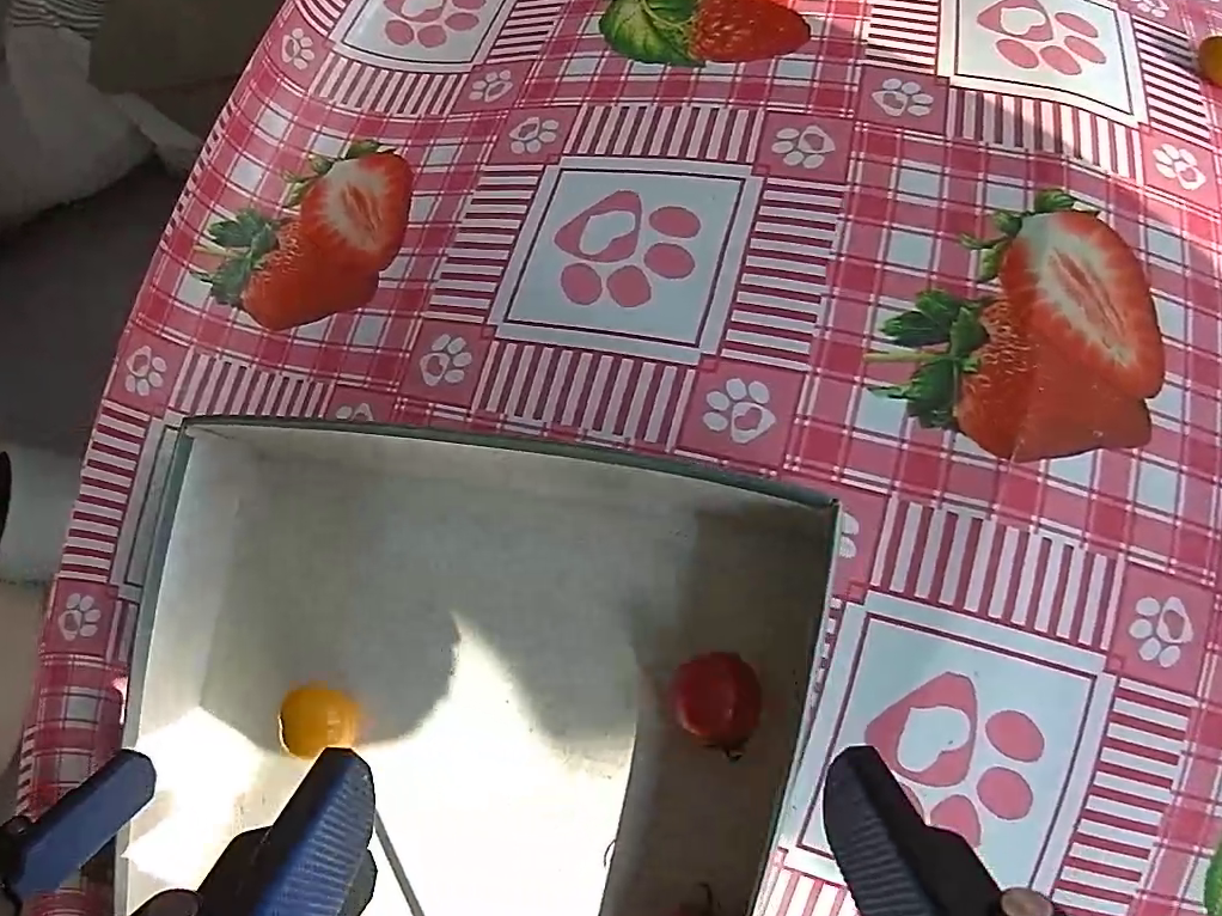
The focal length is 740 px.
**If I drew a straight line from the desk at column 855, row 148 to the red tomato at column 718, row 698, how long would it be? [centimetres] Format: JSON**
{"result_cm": 17.3}

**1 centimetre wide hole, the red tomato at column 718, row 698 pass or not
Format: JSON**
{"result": false}

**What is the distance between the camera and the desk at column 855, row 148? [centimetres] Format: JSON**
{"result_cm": 19.4}

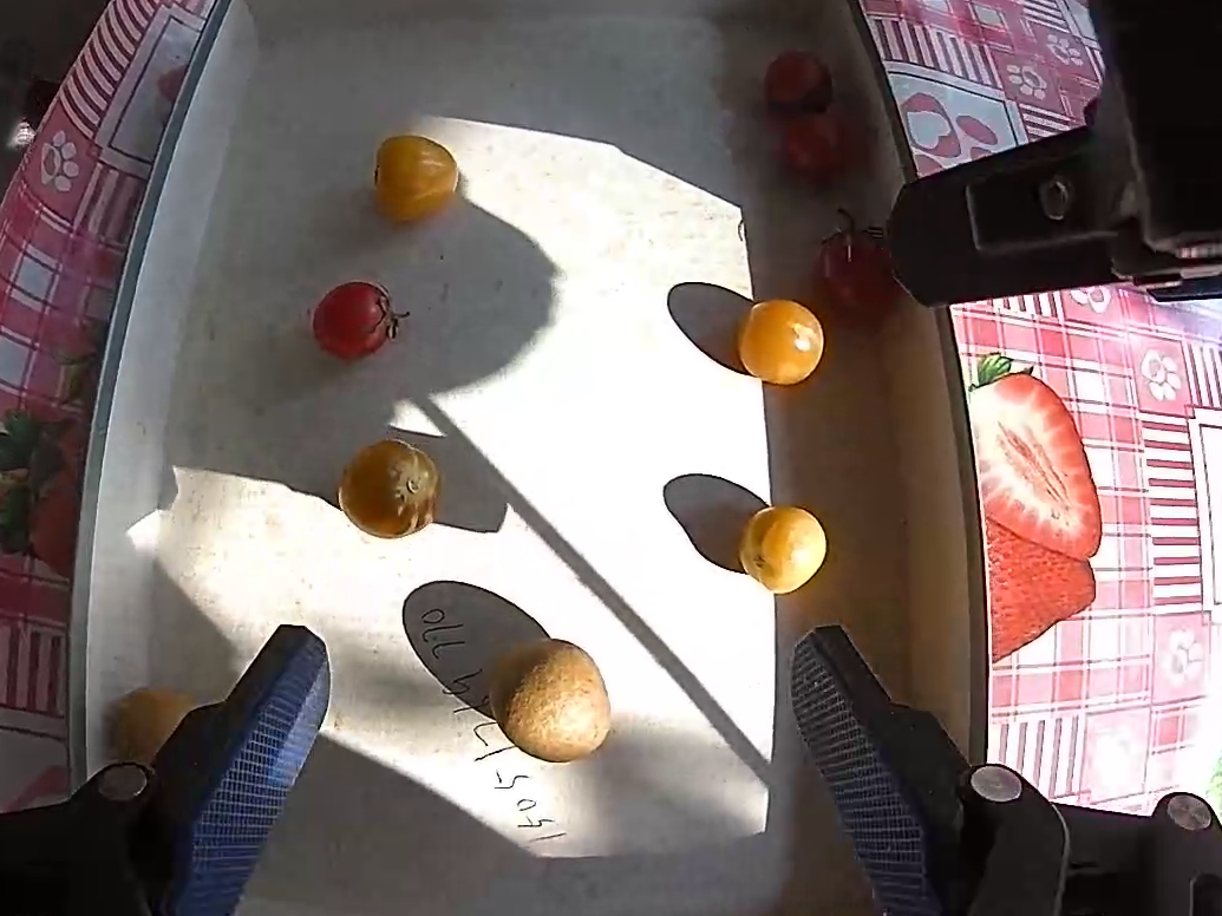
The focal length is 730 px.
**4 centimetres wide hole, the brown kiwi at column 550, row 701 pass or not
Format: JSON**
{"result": true}

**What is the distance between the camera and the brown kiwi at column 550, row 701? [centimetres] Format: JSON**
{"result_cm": 14.4}

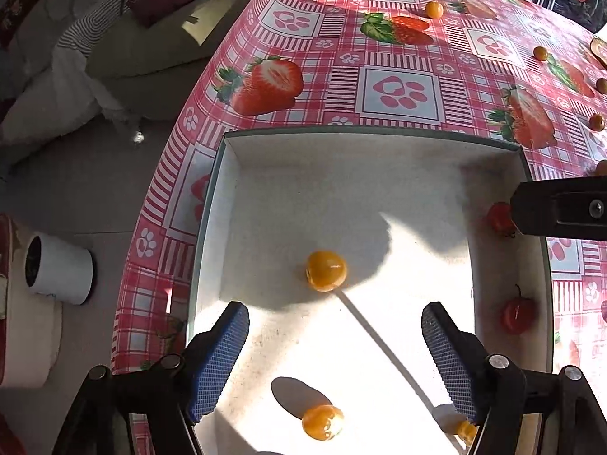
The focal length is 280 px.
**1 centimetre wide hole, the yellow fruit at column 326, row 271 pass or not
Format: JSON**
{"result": false}

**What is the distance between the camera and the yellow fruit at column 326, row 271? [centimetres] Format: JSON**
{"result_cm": 15.1}

